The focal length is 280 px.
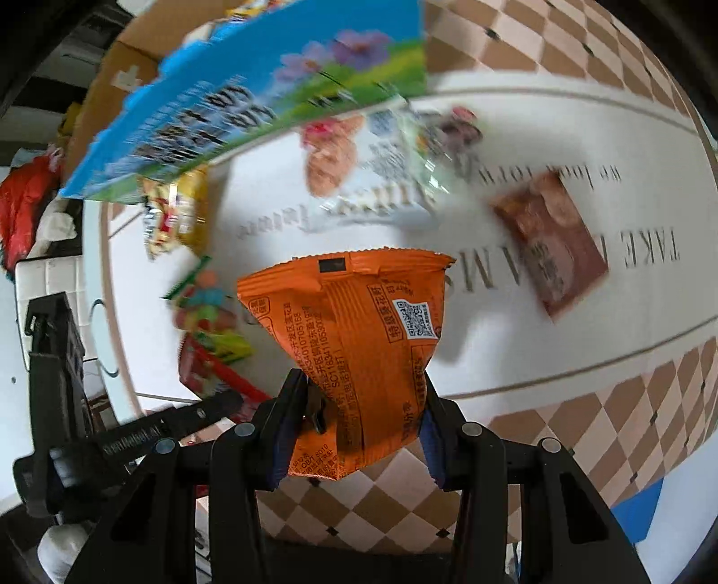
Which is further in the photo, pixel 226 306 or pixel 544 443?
pixel 226 306

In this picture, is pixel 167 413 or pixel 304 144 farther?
pixel 304 144

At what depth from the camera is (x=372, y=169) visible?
0.191 m

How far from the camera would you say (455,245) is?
0.611 feet

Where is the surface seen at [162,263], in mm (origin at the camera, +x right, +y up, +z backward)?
(-220, 47, -257)

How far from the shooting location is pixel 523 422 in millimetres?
190

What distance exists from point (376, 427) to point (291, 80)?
0.621ft

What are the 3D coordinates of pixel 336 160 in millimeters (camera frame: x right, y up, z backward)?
(-16, 113, -195)

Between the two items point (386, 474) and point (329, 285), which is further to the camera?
point (386, 474)

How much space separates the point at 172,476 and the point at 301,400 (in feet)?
0.186

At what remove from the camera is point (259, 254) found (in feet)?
0.733

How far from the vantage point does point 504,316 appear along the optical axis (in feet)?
0.606

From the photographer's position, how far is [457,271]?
0.188 m

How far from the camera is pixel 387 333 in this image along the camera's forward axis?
0.093m

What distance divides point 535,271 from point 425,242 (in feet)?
0.287

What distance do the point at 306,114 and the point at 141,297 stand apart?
29.2 centimetres

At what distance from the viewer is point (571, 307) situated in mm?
170
